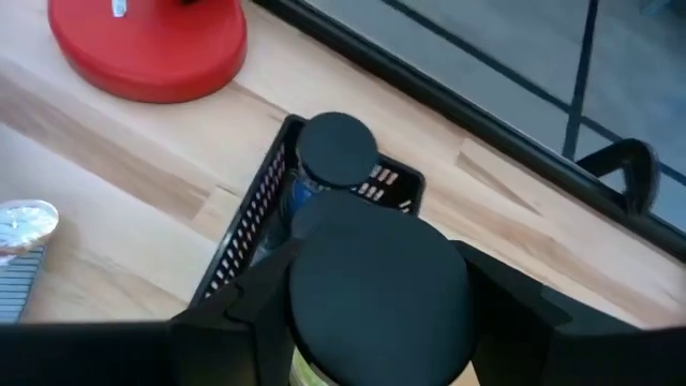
1. Does the black disc located at (337, 149) miss out on being the less distant of it and the black-capped jar located at (382, 298) from the lens?
Yes.
2. Suppose the gripper picks items starting from the bottom of the frame and working up. Which of the black disc located at (337, 149) or the black-capped jar located at (382, 298) does it pick first?
The black-capped jar.
3. Does the black disc located at (337, 149) fail to be nearer the camera than the black-capped jar located at (382, 298)?
Yes.
